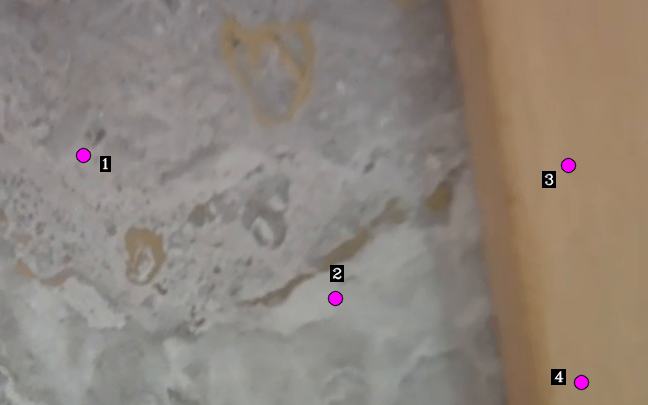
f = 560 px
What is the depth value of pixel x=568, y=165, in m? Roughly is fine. Maybe 0.07 metres.
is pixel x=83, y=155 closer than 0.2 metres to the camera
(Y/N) Y
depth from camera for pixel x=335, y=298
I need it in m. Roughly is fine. That's 0.09 metres.
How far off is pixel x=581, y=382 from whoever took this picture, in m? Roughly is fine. Approximately 0.07 metres.
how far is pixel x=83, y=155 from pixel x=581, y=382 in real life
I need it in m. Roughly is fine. Around 0.07 metres.
